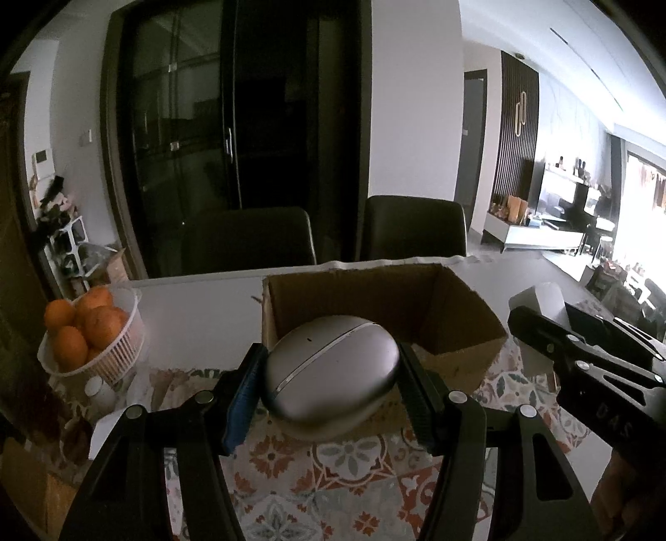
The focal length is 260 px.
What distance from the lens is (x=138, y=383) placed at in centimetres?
21.2

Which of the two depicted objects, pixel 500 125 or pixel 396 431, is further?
pixel 500 125

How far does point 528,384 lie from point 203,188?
63.80 inches

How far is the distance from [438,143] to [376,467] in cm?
155.8

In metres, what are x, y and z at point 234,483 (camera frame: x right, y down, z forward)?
(-0.108, 0.228, 0.208)

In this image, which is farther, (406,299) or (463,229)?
(463,229)

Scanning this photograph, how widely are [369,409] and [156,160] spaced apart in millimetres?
1658

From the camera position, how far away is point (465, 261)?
25.47 inches

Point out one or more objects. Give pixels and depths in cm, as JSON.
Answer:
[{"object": "cardboard box", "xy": [454, 316], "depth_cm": 30.3}]

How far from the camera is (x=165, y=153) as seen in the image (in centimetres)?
111.7

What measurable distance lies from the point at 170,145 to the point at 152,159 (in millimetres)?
146

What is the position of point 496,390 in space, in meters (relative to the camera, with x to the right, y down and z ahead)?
(0.255, 0.166, 0.306)

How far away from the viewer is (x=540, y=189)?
2181mm

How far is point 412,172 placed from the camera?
1.33 meters

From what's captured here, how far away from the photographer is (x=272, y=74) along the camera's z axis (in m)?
1.04

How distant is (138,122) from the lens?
3.132 feet

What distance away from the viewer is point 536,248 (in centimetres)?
224.1

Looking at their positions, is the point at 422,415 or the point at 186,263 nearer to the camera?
the point at 422,415
